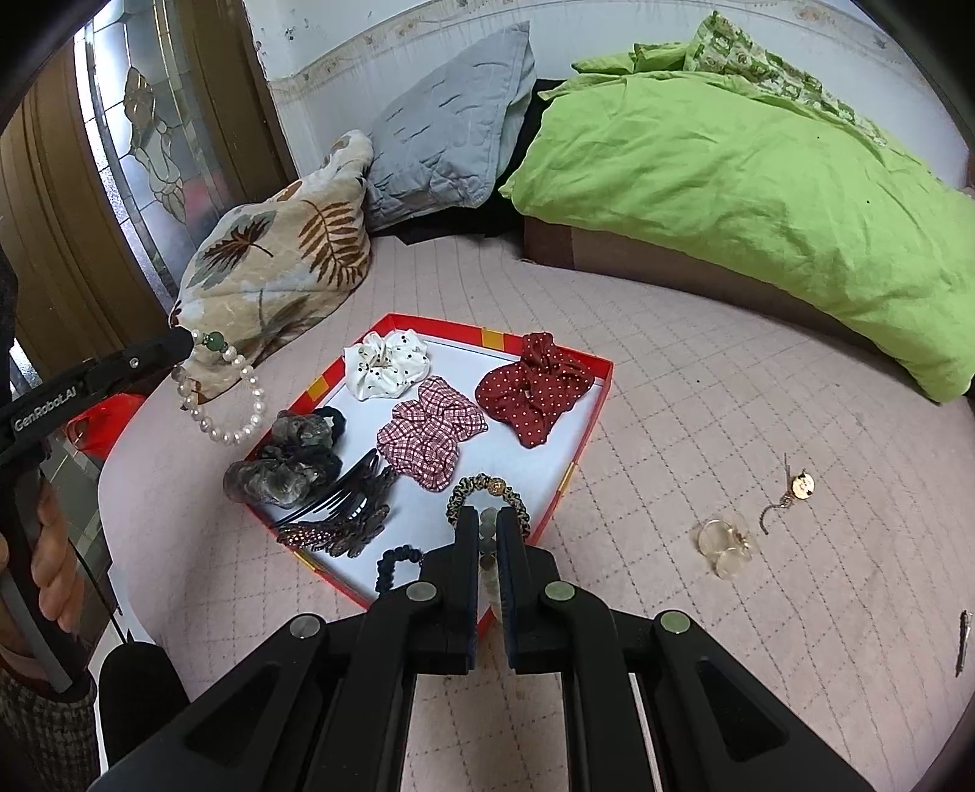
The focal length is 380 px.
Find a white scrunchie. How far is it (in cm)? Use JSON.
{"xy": [386, 364], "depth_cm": 36.0}
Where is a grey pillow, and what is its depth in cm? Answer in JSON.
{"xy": [451, 141], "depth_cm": 42.7}
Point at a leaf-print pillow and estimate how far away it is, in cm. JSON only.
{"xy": [275, 268], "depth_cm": 43.5}
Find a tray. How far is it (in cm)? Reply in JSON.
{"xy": [585, 421], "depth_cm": 30.4}
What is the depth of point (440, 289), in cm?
51.2
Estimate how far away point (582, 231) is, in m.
0.477
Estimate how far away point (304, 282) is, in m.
0.464
